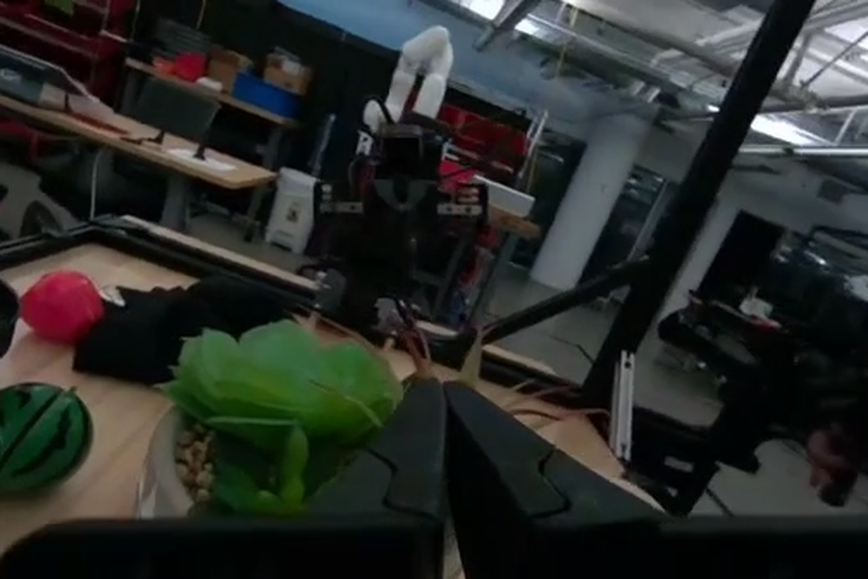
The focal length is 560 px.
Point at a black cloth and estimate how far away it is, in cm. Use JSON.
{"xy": [131, 345], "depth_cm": 46.5}
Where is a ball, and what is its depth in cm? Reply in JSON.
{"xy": [28, 436], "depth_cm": 29.0}
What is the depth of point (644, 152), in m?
5.464
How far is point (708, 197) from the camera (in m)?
0.708
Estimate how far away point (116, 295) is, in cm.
60.5
